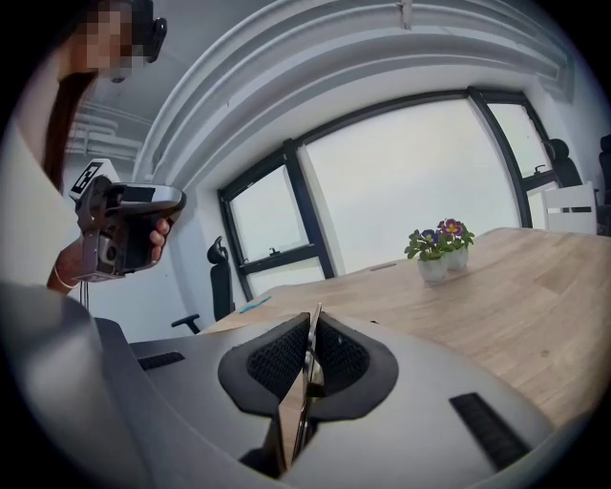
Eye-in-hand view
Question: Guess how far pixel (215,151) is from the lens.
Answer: 100.1 centimeters

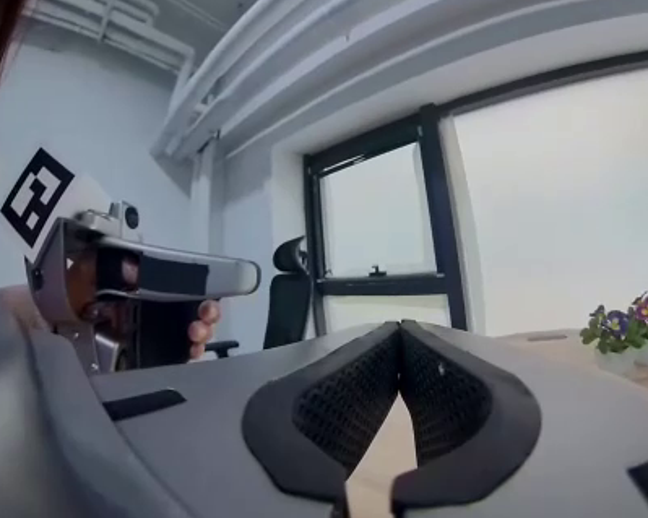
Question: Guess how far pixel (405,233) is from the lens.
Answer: 122.6 centimeters

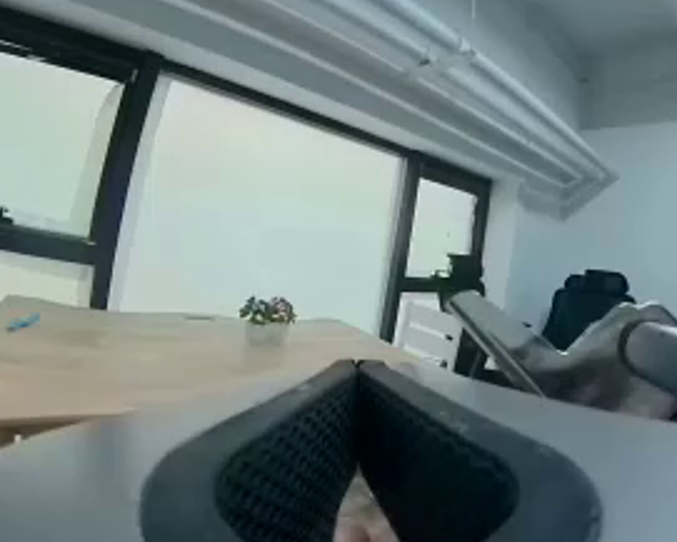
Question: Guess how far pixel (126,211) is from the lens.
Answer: 153.2 centimeters

